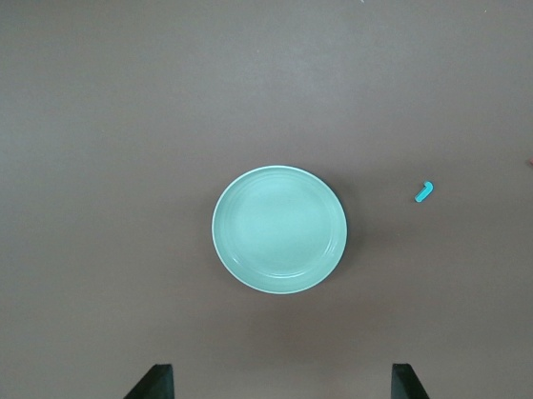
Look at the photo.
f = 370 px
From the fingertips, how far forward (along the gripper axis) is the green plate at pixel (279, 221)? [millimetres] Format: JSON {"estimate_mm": 398}
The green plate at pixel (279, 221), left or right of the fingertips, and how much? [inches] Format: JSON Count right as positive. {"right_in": -1.2}
